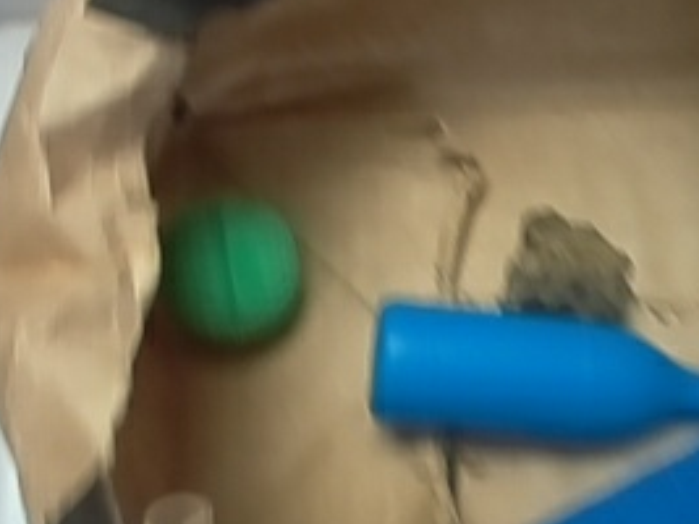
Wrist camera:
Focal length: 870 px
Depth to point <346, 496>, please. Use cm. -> 24.7 cm
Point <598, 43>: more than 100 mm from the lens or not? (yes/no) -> yes
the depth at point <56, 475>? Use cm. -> 14.5 cm
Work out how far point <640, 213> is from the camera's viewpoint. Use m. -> 0.261 m
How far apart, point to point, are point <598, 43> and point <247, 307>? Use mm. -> 134 mm
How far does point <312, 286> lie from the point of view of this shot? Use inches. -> 10.5 in
